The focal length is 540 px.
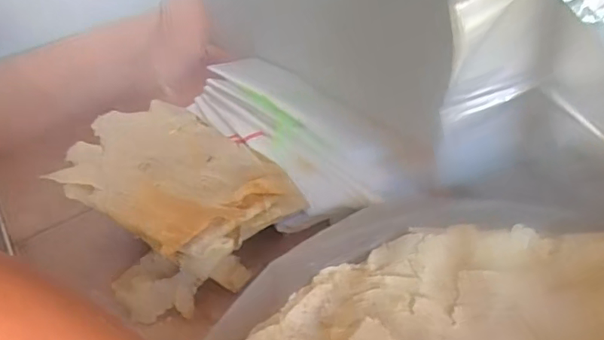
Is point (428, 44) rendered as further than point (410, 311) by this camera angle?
Yes

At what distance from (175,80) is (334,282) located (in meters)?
0.696

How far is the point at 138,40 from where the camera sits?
1.040 meters

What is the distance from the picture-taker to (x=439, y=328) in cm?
50.1

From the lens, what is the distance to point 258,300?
0.535m

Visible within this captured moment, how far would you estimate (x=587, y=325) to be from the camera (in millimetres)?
458

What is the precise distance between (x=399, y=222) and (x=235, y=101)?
42.2 centimetres

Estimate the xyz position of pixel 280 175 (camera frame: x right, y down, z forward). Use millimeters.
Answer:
(-27, 7, 679)

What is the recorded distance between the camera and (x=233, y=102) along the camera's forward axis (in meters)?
0.890

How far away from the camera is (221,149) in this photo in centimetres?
72.2

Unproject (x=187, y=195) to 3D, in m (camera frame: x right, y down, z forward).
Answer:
(-0.138, 0.031, 0.649)

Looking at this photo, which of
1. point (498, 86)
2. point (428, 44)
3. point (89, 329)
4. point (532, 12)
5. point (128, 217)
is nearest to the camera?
point (89, 329)

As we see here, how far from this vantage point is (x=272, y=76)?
2.774 feet

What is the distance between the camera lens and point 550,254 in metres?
0.520

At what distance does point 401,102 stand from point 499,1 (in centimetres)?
41.7

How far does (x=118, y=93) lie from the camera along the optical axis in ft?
3.617

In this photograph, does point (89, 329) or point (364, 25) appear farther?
point (364, 25)

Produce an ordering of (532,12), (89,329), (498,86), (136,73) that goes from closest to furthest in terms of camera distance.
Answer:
(89,329) → (532,12) → (498,86) → (136,73)

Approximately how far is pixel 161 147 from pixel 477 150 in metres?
0.410

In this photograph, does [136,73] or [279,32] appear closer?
[279,32]

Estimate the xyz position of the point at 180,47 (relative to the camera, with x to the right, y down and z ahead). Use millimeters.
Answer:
(-238, -241, 1058)

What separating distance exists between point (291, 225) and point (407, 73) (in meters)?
0.301

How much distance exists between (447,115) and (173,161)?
0.358 m
